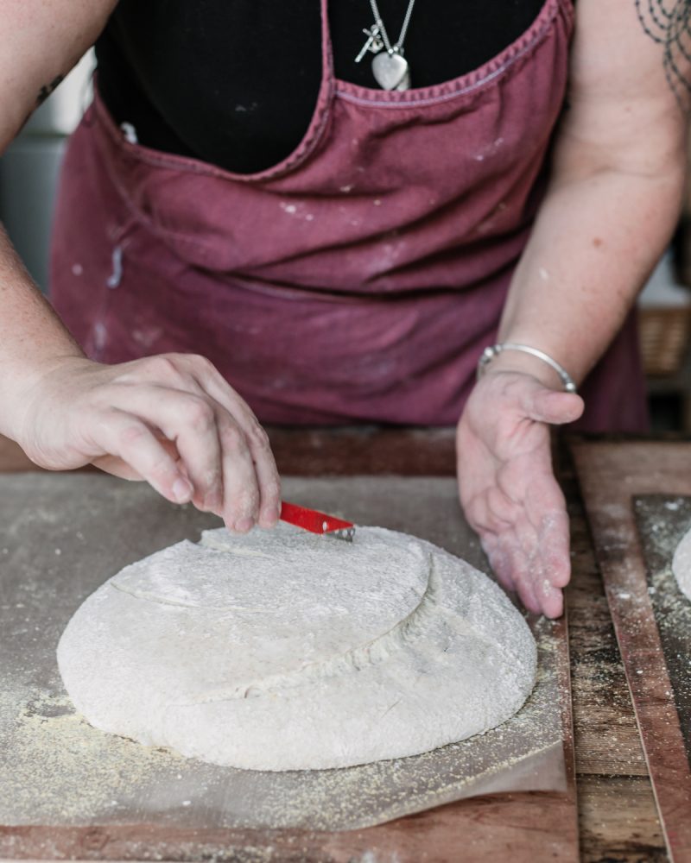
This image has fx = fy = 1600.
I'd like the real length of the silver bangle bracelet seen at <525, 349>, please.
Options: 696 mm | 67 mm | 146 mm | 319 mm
67 mm
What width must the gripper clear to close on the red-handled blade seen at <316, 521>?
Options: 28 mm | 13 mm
13 mm
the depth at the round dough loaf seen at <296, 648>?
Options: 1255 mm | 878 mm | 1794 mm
878 mm
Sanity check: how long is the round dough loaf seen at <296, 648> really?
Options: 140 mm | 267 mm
267 mm
